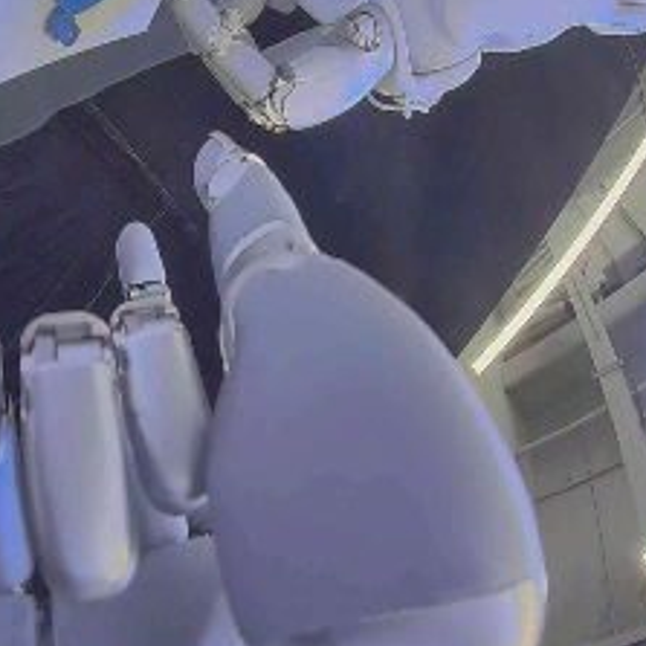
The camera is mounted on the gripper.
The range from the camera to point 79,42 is 26 cm.
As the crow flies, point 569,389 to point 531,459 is 47 cm.
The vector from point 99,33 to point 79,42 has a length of 3 cm.
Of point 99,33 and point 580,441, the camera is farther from point 580,441.
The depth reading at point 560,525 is 221 cm.
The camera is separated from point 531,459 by 260 cm.
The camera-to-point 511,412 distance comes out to 282 cm.
